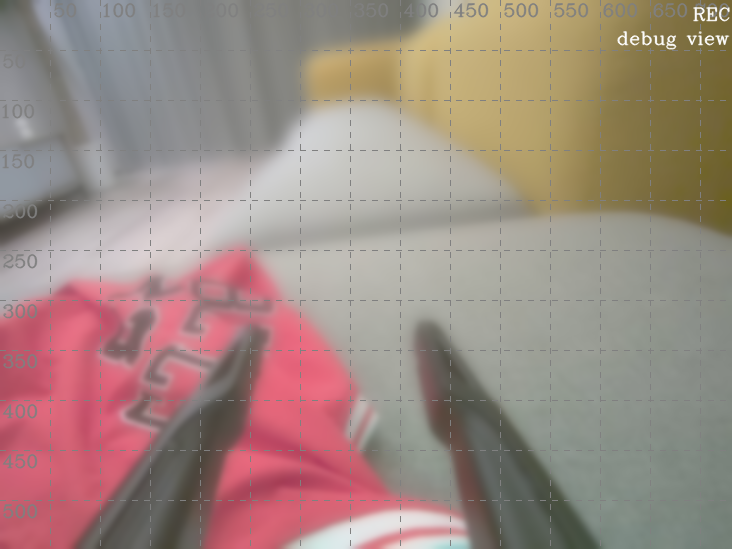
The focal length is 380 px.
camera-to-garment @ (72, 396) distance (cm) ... 19.7
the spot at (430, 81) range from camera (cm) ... 154.6
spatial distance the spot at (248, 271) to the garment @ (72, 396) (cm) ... 13.4
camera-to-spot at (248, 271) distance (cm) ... 27.2
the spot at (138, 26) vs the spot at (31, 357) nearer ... spot at (31, 357)
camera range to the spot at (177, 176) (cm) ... 303.3
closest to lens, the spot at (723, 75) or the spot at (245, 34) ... spot at (723, 75)
